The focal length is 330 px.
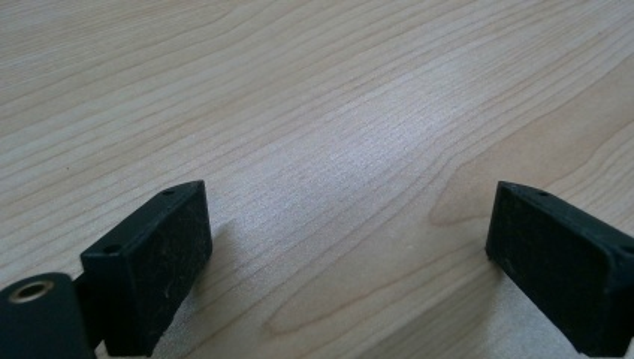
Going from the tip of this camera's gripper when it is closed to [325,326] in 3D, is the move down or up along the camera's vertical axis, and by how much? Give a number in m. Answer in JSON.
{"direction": "down", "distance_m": 0.034}

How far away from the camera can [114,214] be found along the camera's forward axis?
0.349 ft

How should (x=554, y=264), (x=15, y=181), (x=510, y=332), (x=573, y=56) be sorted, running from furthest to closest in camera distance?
(x=573, y=56) > (x=15, y=181) > (x=510, y=332) > (x=554, y=264)

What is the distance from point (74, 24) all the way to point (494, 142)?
0.621ft

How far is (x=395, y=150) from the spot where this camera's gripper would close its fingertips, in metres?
0.026

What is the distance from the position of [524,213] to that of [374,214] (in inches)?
1.70

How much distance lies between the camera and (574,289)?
6.2 cm

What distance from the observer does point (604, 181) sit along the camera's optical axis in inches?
4.40

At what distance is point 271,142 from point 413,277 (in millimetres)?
66

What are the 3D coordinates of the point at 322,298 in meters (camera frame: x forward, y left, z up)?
(0.094, -0.001, -0.035)

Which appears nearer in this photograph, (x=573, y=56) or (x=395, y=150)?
(x=395, y=150)

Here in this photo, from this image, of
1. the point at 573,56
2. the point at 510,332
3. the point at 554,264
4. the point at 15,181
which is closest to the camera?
the point at 554,264

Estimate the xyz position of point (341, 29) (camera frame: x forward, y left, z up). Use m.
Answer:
(0.147, -0.011, 0.069)

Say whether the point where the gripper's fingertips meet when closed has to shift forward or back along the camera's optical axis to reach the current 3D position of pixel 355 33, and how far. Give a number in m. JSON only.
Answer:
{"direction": "forward", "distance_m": 0.033}

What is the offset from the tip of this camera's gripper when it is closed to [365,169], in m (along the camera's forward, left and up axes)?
(0.000, -0.007, 0.011)

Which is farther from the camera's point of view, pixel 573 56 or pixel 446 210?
pixel 573 56

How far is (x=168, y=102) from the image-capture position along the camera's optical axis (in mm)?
128

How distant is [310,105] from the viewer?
0.418 ft

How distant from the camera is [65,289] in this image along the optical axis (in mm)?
56

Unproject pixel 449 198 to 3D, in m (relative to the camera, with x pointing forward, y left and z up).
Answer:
(0.109, -0.044, -0.006)

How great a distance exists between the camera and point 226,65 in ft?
0.450

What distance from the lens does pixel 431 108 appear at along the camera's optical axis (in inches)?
4.98

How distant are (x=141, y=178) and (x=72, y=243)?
28 mm

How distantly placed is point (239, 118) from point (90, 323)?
0.083m

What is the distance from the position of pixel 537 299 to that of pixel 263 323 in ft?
0.225

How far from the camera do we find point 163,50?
5.56 inches
